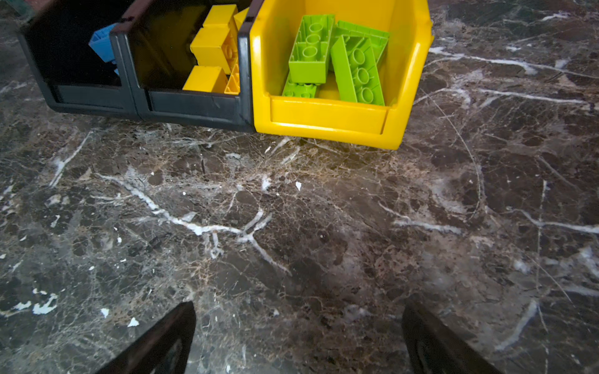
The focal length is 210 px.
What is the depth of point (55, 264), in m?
0.188
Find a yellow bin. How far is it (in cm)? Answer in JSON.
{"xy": [323, 117], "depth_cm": 16.6}
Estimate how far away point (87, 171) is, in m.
0.227
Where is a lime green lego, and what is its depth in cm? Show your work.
Position in the image: (352, 53)
Opposite edges: (335, 76), (376, 67)
Size in the image = √((376 - 335)² + (76 - 67)²) = 42 px
Real size ≈ 3.7 cm
Distance from the camera = focal length · real size / size in the image = 210 · 3.7 / 42 = 18.5 cm
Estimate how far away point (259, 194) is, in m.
0.191
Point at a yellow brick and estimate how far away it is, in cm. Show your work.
Position in the image: (206, 79)
Opposite edges: (187, 77), (226, 80)
Size in the image = √((226 - 187)² + (80 - 77)²) = 39 px
Real size ≈ 3.8 cm
Distance from the camera = focal length · real size / size in the image = 210 · 3.8 / 39 = 20.5 cm
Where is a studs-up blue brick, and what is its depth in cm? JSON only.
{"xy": [100, 45], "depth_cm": 23.1}
